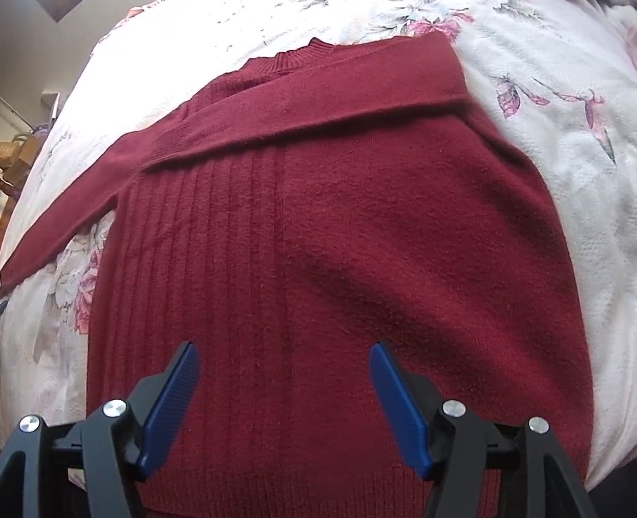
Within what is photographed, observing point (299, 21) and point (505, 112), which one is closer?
point (505, 112)

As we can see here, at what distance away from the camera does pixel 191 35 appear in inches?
24.36

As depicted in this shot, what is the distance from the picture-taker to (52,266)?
1.160ft

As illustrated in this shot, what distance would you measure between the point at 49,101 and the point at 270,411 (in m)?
2.709

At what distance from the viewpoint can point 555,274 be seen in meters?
0.191

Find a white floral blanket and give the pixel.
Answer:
(592, 179)

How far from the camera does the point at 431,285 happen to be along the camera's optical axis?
220mm

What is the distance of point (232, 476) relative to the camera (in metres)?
0.193

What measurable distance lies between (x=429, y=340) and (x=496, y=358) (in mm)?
52

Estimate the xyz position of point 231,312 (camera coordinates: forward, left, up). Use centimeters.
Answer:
(25.3, 7.2, -4.5)

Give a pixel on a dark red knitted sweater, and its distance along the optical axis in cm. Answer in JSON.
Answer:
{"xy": [310, 251], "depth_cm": 25.4}

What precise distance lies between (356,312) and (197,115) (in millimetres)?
350

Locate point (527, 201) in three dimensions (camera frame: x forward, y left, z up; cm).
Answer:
(21.2, -17.1, 4.7)

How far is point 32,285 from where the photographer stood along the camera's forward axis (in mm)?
355

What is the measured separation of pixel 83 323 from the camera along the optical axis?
284 mm

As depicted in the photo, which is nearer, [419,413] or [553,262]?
[419,413]

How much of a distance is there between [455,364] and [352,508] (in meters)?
0.123

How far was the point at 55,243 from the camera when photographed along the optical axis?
0.366m

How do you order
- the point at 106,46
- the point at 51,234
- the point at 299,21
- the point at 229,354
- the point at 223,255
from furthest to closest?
1. the point at 106,46
2. the point at 299,21
3. the point at 51,234
4. the point at 223,255
5. the point at 229,354
